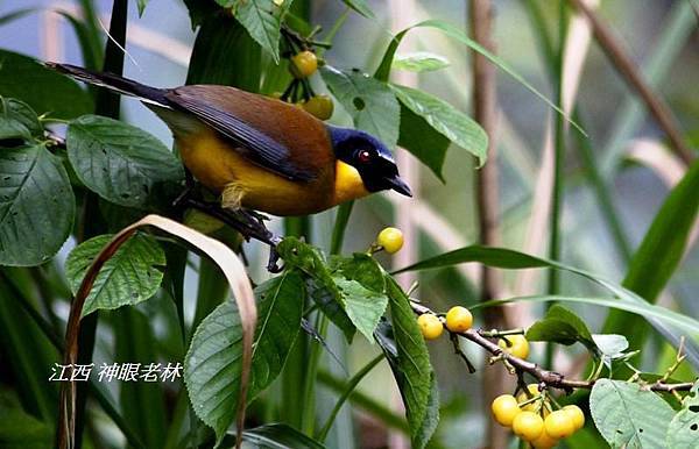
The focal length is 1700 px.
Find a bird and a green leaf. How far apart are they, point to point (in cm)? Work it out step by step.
Bird: at (262, 145), depth: about 95.5 cm
Green leaf: at (470, 43), depth: about 91.9 cm
Gap across the image: about 12.6 cm
Depth gap = 95.5 - 91.9 = 3.6 cm
Distance = sqrt(gap across the image^2 + depth gap^2) = sqrt(12.6^2 + 3.6^2) = 13.1 cm
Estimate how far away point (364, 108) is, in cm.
92.4
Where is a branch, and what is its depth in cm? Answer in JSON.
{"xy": [536, 369], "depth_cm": 82.7}
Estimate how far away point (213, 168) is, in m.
0.952
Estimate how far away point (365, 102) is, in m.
0.926
